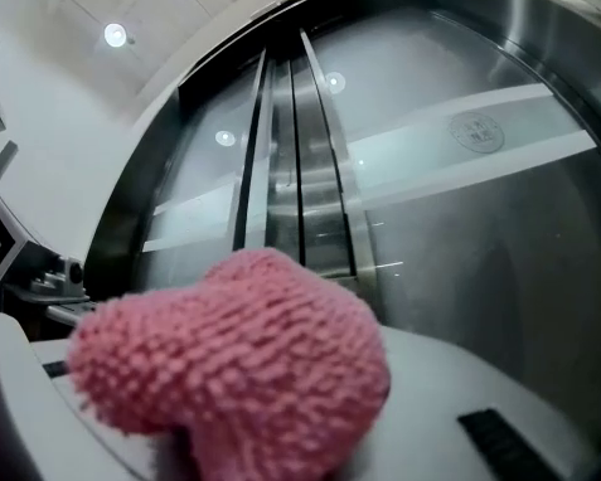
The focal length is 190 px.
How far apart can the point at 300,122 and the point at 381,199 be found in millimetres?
356

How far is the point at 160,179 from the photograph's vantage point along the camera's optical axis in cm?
88.4

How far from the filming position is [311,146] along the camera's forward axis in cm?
46.9

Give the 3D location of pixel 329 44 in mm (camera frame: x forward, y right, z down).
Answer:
(668, 185, -977)

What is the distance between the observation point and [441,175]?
1.068 ft

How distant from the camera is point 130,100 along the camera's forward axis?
8.411ft

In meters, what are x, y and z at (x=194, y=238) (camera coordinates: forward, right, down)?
(0.574, -0.349, 0.002)

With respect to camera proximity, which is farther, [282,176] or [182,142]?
[182,142]

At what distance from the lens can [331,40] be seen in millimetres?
673

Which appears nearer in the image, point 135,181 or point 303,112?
point 303,112

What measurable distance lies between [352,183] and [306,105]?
43.0cm

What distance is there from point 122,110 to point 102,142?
104.9 cm

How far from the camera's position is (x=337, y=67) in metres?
0.572

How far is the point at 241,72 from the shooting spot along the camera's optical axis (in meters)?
0.968

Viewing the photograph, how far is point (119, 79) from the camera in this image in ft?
7.128

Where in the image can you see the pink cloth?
(233,378)

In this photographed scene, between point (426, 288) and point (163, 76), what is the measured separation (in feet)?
16.424

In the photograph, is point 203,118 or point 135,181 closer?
point 135,181
